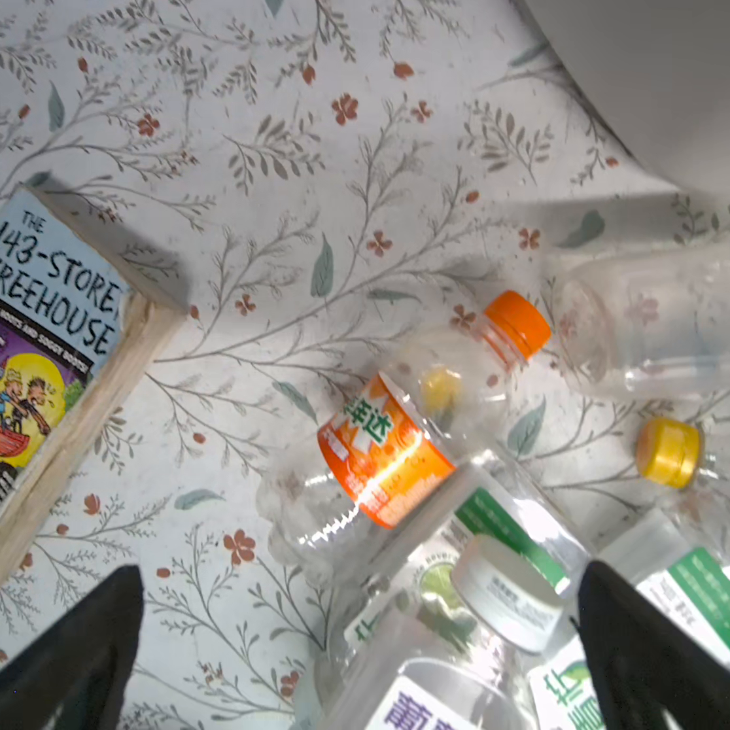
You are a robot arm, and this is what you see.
To be level with the book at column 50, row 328, the gripper must still advance 171 mm.
Seen from the wrist camera, the book is offset from the fingertips by 175 mm left.
